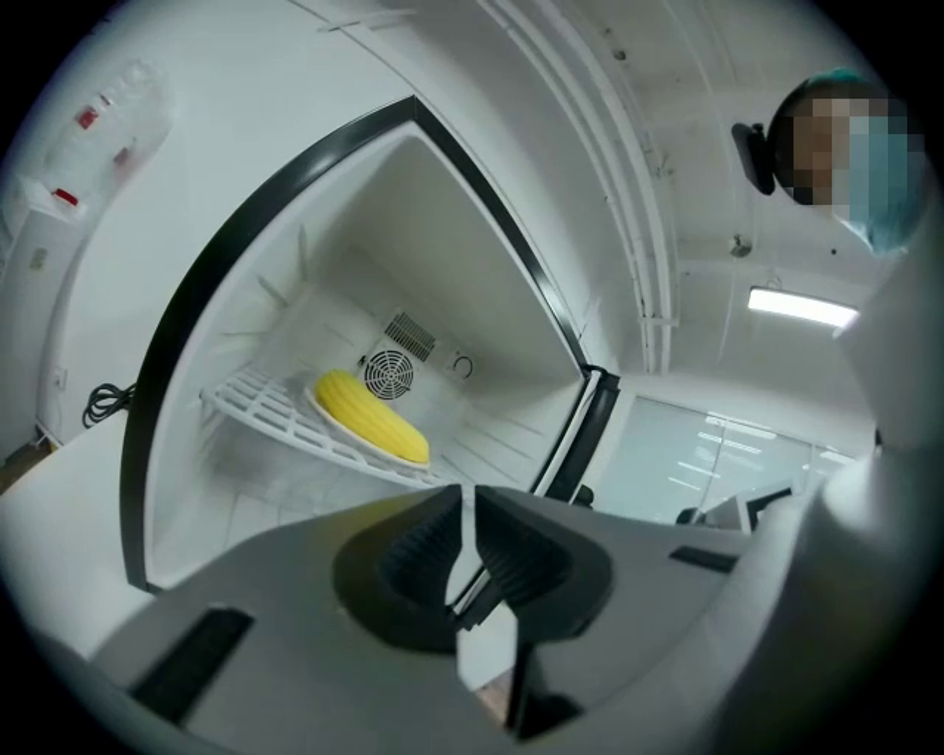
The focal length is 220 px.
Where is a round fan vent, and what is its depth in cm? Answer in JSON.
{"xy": [388, 373], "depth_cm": 34.4}
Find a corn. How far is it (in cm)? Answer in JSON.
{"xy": [342, 394], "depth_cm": 22.6}
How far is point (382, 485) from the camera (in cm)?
37.7
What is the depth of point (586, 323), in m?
1.722
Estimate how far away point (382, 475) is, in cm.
18.9
